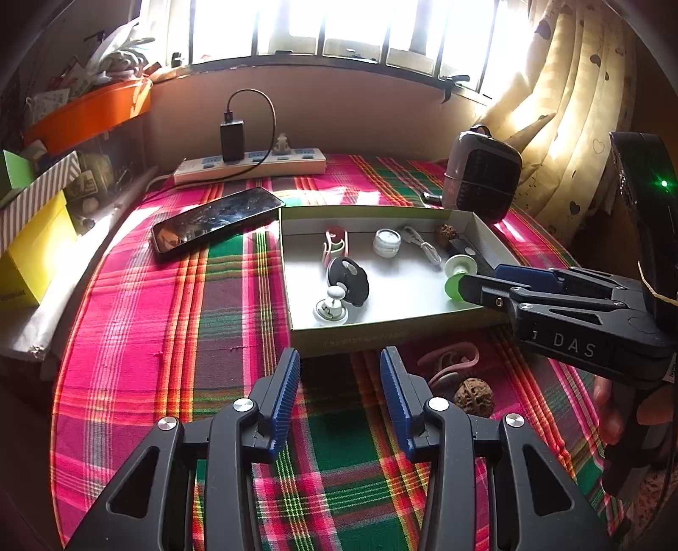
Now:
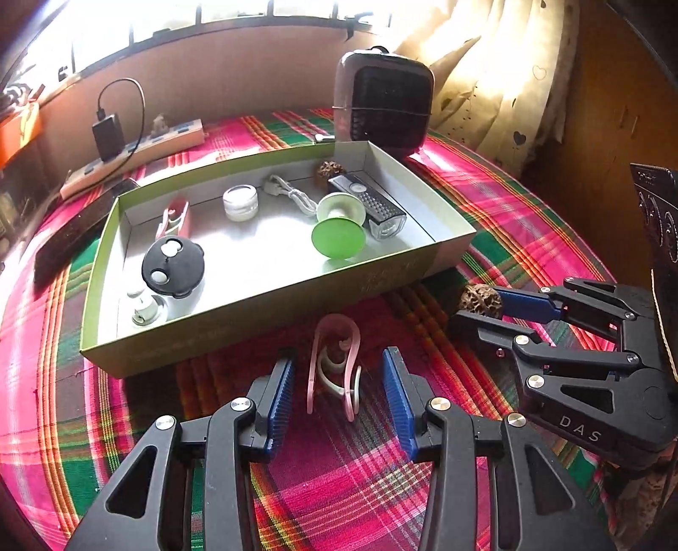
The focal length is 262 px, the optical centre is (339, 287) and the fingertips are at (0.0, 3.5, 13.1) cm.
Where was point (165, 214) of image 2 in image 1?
[327, 236]
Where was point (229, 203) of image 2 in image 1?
[382, 241]
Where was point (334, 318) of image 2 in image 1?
[466, 344]
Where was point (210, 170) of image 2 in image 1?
[361, 210]
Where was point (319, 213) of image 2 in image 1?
[447, 266]
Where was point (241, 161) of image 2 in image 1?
[386, 209]
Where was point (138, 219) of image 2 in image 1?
[289, 231]
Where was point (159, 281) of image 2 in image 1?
[342, 290]
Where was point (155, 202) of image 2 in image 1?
[309, 222]
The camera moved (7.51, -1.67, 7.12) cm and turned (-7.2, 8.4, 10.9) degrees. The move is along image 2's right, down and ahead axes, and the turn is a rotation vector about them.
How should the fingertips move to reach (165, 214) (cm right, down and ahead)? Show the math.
Same point in image 1: (327, 236)
Lens distortion: too large to triangulate
Depth ≈ 16.1 cm
Right of the camera ≈ -13.2 cm
Down from the camera ≈ -5.6 cm
From the fingertips = (right, down, depth) - fingertips = (-13.2, -5.6, 16.1) - (0.0, 3.5, 13.1) = (-13.2, -9.1, 3.0) cm
If I closed now, would that point be between the fingertips? no
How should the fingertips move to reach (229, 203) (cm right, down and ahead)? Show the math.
Same point in image 1: (382, 241)
Lens distortion: too large to triangulate
Depth ≈ 17.4 cm
Right of the camera ≈ -8.1 cm
Down from the camera ≈ -6.2 cm
From the fingertips = (right, down, depth) - fingertips = (-8.1, -6.2, 17.4) - (0.0, 3.5, 13.1) = (-8.1, -9.7, 4.3) cm
If I closed now, would that point be between the fingertips? no
